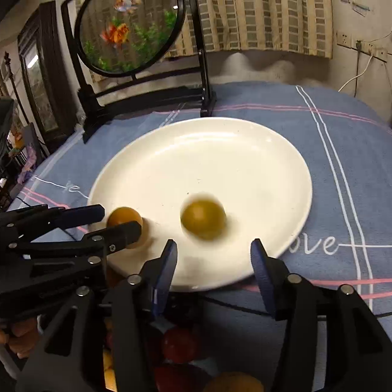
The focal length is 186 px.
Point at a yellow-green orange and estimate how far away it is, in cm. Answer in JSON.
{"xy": [203, 224], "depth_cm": 14.6}
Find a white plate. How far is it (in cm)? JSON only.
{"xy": [232, 157], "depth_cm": 24.3}
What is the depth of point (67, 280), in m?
0.058
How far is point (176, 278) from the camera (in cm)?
13.7
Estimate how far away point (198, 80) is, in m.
0.899
